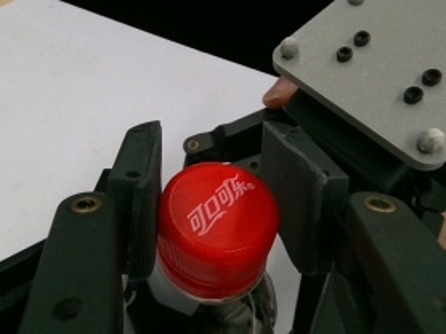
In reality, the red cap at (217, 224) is 1.2 inches wide.
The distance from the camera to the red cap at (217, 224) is 3.6 inches.
